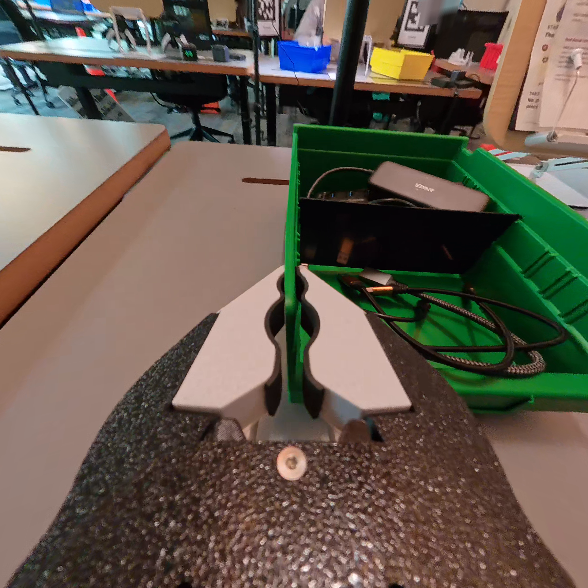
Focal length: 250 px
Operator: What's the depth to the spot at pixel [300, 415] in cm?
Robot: 17.3 cm
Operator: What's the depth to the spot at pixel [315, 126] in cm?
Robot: 28.9 cm
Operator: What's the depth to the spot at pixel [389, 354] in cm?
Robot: 8.0 cm
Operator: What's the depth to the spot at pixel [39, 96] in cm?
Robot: 308.1 cm
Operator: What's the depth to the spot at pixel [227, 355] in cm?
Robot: 7.9 cm
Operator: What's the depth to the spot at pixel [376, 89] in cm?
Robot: 127.8 cm
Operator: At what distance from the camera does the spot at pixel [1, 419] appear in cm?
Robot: 16.0 cm
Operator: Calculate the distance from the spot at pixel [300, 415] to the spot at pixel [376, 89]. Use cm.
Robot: 164.6 cm
